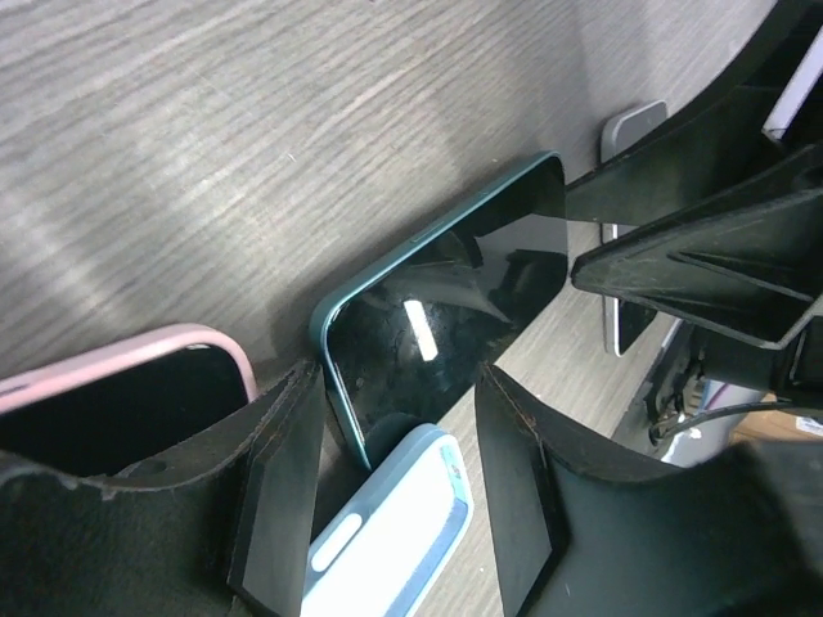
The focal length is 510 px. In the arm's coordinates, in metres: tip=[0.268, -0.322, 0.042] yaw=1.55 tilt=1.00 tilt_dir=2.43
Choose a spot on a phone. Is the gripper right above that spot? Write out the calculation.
Phone: pixel (404, 334)
Where the gripper would land: (368, 363)
Error right in the image ~ 0.016 m
Error up in the image ~ 0.006 m
Image right, in the arm's axes = (cos(yaw), sin(yaw)) = (cos(1.55), sin(1.55)) = (0.021, 1.000)
Image up, in the arm's axes = (-sin(yaw), cos(yaw)) = (-1.000, 0.021)
Move = error right * image right + error up * image up = 0.016 * (0.021, 1.000) + 0.006 * (-1.000, 0.021) = (-0.006, 0.016) m
Target = tip + move = (0.268, -0.322) + (-0.006, 0.016) = (0.262, -0.306) m
Distance to move = sqrt((-0.006)**2 + 0.016**2) = 0.017 m
Lined up (within 0.02 m)? 0.017 < 0.02, so yes
